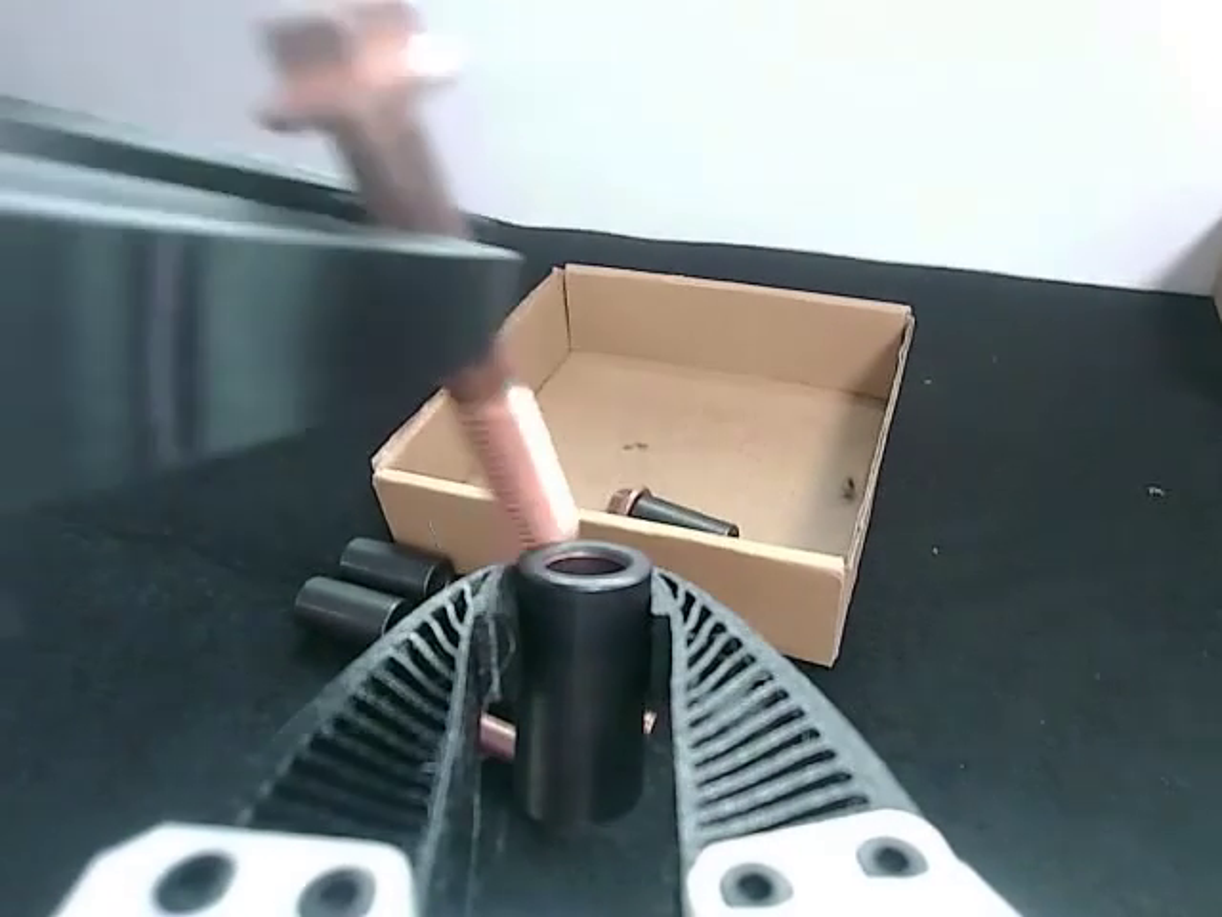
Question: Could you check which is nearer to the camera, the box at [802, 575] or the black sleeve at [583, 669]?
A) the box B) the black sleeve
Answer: B) the black sleeve

